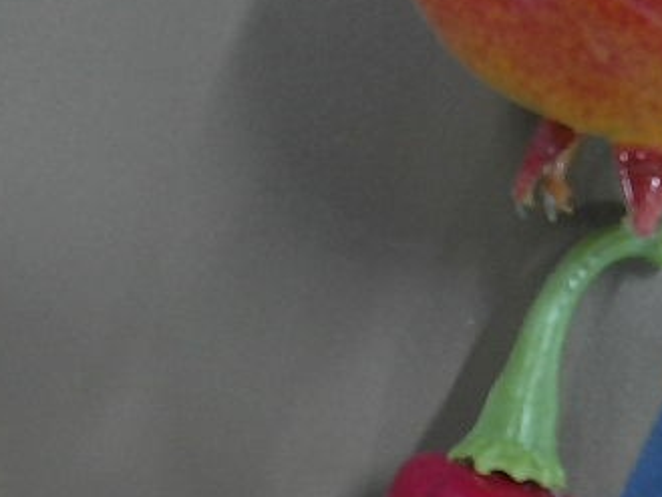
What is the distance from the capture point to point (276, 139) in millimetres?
170

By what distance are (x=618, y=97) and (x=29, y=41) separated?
11.5 cm

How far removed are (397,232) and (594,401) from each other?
0.046 metres

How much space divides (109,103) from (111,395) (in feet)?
0.175

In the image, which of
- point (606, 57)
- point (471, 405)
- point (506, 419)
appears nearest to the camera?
point (606, 57)

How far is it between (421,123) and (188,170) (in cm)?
4.3

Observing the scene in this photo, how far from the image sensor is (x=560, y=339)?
0.483ft

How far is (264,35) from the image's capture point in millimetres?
171

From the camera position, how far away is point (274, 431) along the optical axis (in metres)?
0.168

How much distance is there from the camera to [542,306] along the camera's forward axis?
149 mm

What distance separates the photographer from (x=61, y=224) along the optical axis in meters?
0.176

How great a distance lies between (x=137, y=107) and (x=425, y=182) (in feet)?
0.179

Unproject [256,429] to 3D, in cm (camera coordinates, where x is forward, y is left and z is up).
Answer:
(16.9, 1.3, -3.3)

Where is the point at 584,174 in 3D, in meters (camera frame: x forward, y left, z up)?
(0.161, -0.044, 0.013)

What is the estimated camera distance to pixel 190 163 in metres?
0.173

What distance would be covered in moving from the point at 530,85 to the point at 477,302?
56 mm

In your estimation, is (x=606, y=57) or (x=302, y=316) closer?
(x=606, y=57)

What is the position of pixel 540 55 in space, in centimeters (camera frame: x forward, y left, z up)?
(11.0, -2.5, 2.3)

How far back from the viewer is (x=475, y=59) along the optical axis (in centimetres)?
12.1

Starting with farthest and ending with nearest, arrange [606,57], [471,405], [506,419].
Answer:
1. [471,405]
2. [506,419]
3. [606,57]

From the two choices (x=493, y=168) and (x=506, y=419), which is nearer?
(x=506, y=419)

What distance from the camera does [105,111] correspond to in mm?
175

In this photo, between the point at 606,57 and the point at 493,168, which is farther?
the point at 493,168
